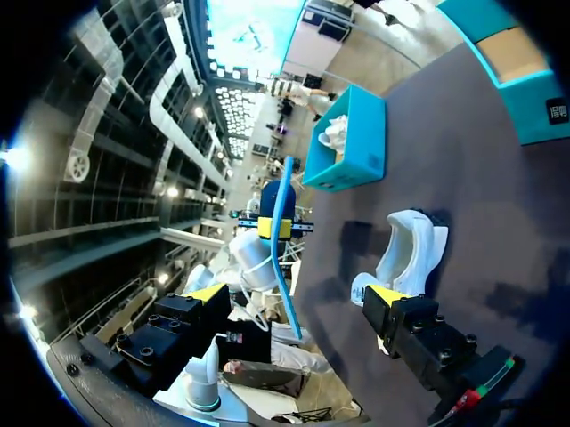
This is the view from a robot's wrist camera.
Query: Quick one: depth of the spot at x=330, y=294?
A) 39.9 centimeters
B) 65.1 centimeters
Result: B
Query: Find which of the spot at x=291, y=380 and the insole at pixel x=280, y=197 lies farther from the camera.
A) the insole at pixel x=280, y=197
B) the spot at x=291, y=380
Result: B
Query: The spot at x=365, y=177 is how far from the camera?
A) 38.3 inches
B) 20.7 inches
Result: B
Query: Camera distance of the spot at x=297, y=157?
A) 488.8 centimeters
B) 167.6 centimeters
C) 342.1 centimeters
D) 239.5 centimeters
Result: A
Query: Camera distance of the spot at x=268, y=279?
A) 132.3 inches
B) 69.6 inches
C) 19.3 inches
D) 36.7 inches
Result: C
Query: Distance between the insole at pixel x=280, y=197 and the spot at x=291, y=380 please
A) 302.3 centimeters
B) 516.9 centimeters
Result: A
